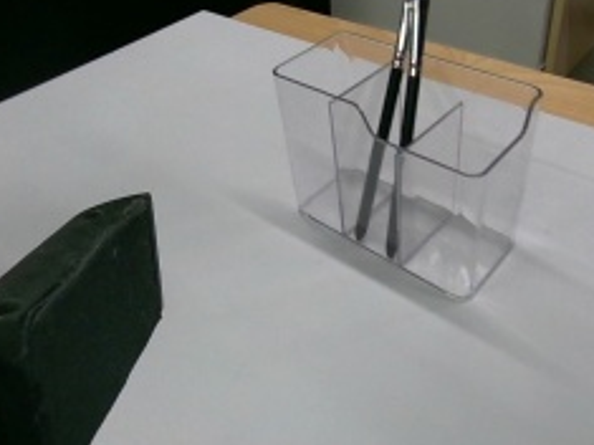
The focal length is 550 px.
width check, the organizer @ (476, 185) vs 30 centimetres: is it wider
Answer yes or no.
No
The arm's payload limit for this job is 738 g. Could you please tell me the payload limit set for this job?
738 g
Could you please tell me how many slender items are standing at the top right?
There are two slender items standing there.
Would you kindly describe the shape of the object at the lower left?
Blocky, with flat sides
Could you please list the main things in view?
There is a clear plastic organizer holding slim black-handled brushes, a dark green blocky object, and a white sheet on a wooden table.
